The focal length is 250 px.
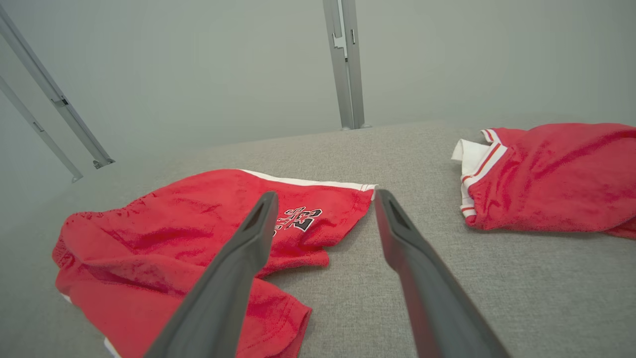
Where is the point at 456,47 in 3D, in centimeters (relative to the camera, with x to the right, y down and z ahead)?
(34.8, -32.9, 60.9)

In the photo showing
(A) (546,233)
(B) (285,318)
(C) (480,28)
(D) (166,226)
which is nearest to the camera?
(B) (285,318)

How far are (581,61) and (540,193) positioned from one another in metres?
0.65

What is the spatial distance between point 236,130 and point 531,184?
793mm

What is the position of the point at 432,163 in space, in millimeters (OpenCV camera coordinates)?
(149, -19, 322)

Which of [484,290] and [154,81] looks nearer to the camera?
[484,290]

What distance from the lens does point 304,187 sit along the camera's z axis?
0.31m

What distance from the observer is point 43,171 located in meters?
0.85

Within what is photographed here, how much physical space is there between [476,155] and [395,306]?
19.1 centimetres

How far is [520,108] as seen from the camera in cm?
66.4

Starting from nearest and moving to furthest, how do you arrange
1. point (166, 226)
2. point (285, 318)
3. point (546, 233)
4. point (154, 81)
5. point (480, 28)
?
point (285, 318) → point (546, 233) → point (166, 226) → point (480, 28) → point (154, 81)

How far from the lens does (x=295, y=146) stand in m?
0.45

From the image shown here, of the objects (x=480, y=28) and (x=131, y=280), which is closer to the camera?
(x=131, y=280)

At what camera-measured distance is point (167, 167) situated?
0.47 meters

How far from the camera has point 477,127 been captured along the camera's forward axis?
0.39 m

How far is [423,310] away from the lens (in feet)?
0.21

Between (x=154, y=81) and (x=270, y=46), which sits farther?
(x=154, y=81)

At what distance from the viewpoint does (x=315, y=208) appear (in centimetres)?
26.5

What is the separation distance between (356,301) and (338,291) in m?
0.02

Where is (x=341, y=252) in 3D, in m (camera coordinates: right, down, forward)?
(0.022, 0.073, 0.239)

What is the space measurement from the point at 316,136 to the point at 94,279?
371mm

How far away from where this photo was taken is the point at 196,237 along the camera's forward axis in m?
0.27

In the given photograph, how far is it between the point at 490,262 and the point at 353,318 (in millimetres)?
126
